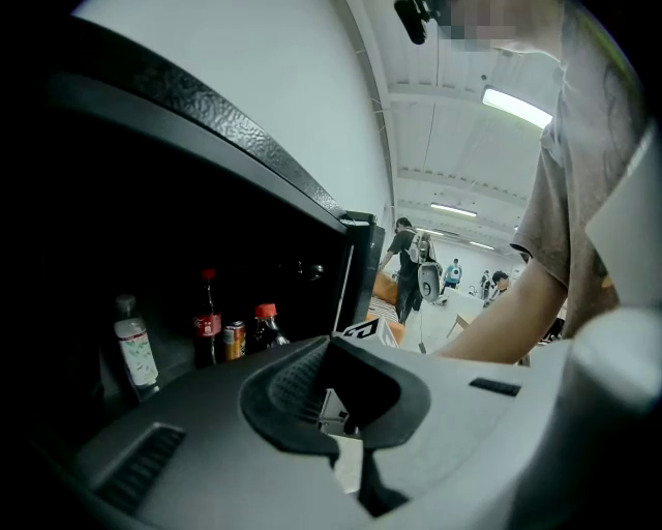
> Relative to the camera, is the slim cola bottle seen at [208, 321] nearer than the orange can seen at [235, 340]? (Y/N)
Y
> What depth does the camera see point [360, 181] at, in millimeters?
1482 millimeters.
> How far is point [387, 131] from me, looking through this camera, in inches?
Somewhere near 65.3 inches.
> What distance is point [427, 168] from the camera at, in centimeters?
Its depth is about 245.8 centimeters.
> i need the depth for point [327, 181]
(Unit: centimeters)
92.6 centimeters or so.
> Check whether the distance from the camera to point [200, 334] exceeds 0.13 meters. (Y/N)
Y
